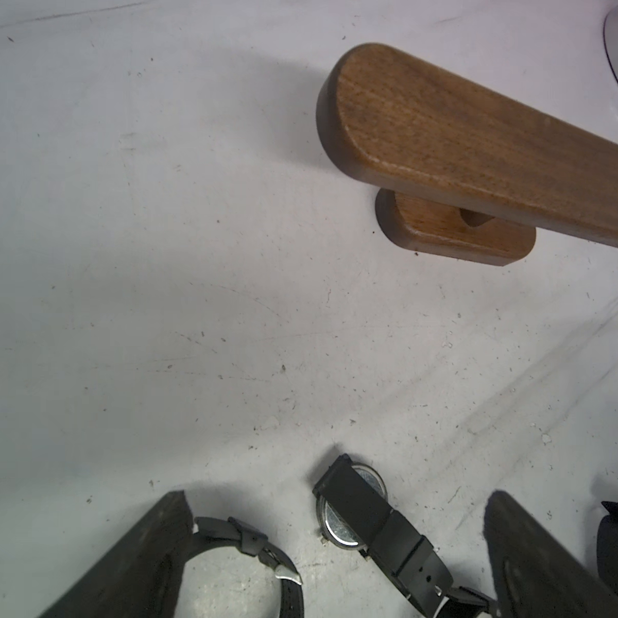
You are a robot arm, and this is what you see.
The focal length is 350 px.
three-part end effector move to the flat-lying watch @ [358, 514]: Right: 14 mm, down: 74 mm, forward: 49 mm
